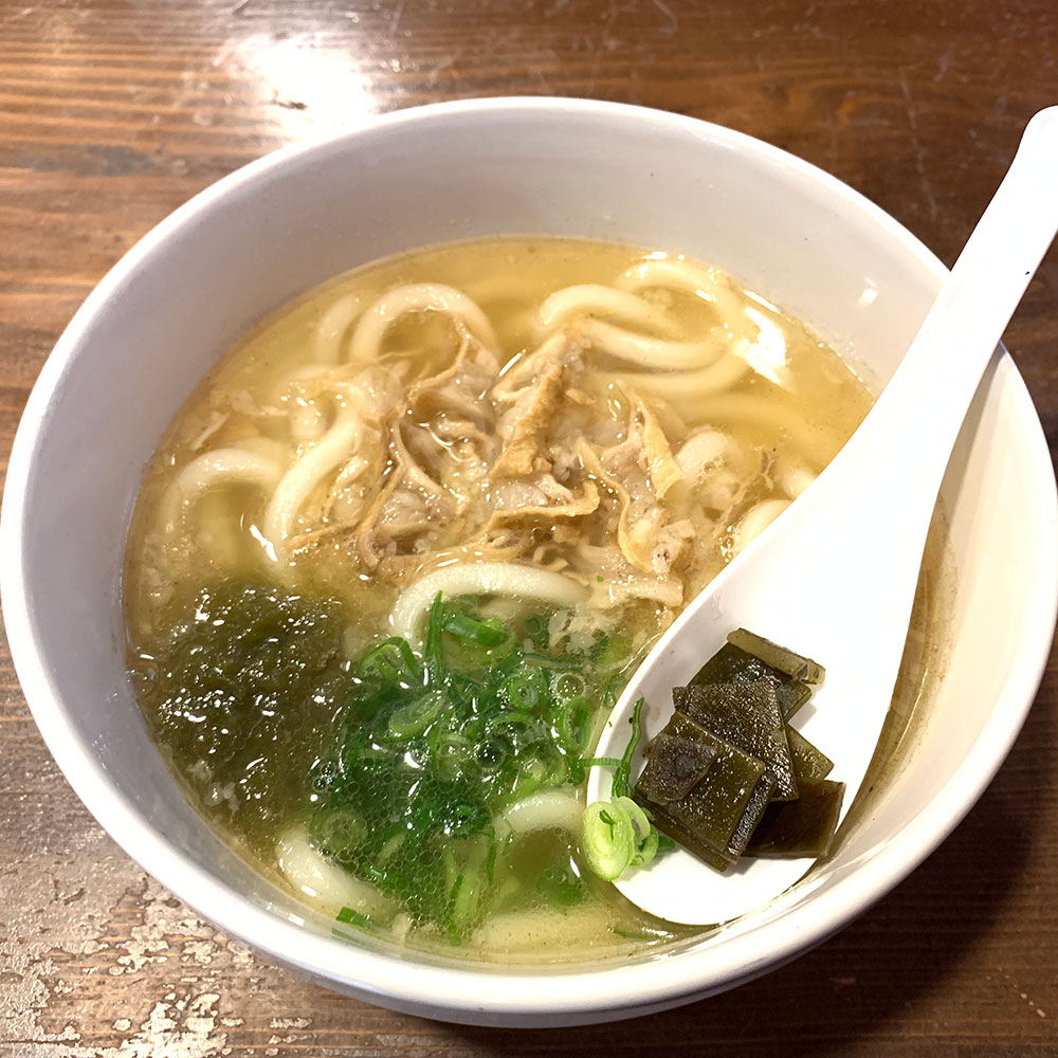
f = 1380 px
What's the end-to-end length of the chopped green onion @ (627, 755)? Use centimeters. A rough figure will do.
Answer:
approx. 2 centimeters
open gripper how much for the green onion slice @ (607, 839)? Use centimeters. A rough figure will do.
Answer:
approx. 1 centimeter
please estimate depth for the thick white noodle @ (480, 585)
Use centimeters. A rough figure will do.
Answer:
approx. 28 centimeters
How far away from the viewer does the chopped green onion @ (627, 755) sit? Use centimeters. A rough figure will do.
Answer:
approx. 25 centimeters
